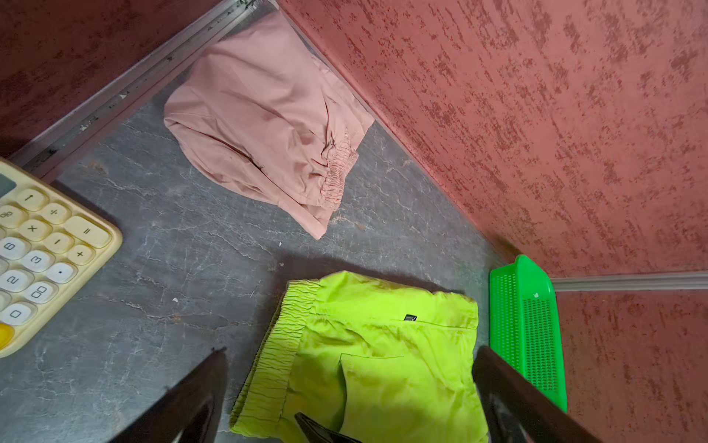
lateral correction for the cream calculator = left
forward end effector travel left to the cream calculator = 13.7 cm
